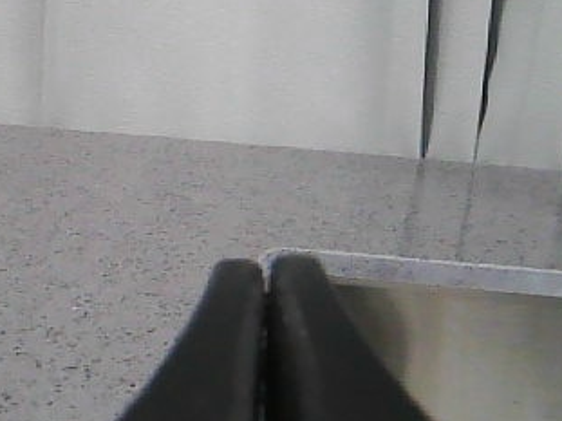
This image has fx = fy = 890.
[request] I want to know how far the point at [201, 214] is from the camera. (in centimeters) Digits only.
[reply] 50.5
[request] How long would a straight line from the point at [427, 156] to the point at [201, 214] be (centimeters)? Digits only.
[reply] 22.2
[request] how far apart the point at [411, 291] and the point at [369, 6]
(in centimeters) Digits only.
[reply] 23.4
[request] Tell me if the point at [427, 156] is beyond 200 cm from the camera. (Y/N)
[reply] N
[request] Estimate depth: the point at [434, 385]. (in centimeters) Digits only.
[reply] 47.0
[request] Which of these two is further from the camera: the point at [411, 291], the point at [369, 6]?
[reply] point at [369, 6]
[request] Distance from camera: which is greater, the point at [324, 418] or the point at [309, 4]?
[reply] point at [309, 4]
